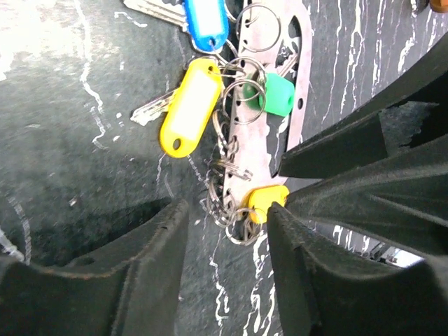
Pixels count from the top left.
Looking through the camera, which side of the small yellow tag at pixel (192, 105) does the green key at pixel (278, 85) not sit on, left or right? Left
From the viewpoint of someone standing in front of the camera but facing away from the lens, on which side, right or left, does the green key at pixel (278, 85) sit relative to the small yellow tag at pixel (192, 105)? Right
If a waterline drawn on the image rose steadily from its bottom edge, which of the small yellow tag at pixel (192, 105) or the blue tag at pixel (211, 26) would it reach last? The blue tag
